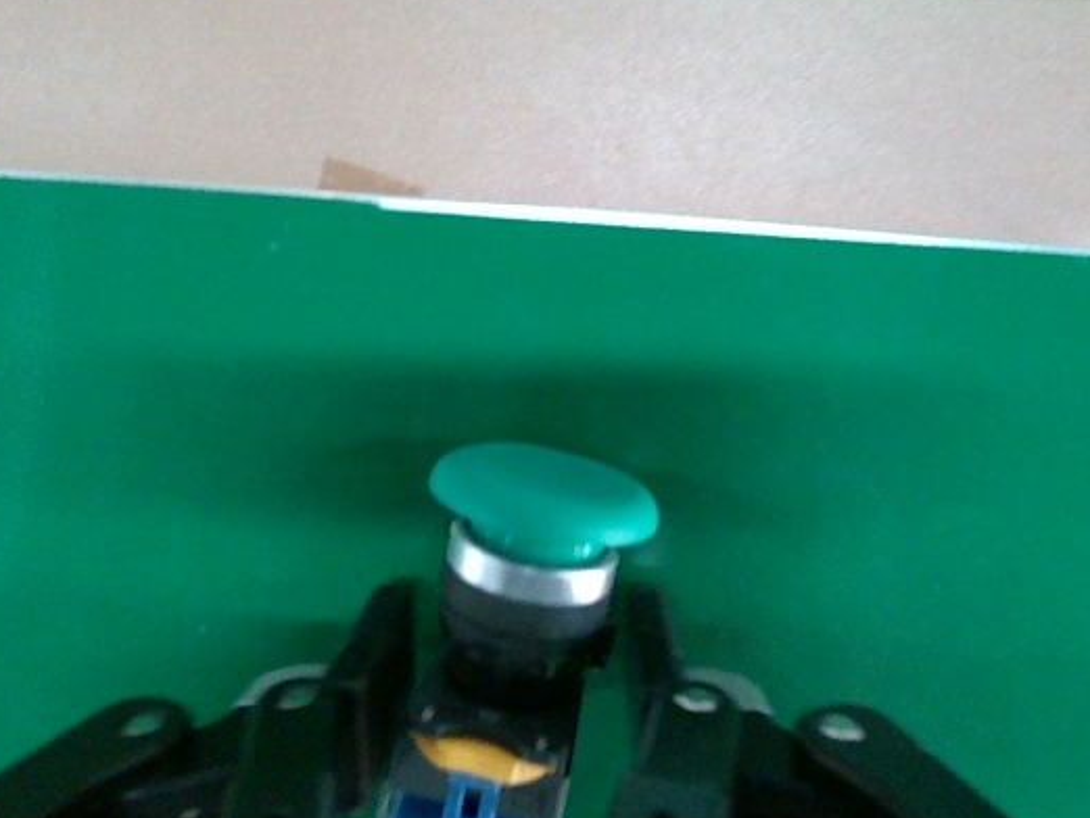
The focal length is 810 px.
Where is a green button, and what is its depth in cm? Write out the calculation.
Position in the image: (537, 526)
Opposite edges: (428, 478), (655, 534)
Span in the image = sqrt((655 - 428)**2 + (534 - 478)**2) = 234 px
Actual span ~ 3.8 cm
Distance = focal length * actual span / span in the image = 810 * 3.8 / 234 = 13.2 cm
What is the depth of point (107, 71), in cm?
22.5
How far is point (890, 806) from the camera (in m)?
0.09
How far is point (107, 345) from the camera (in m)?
0.15
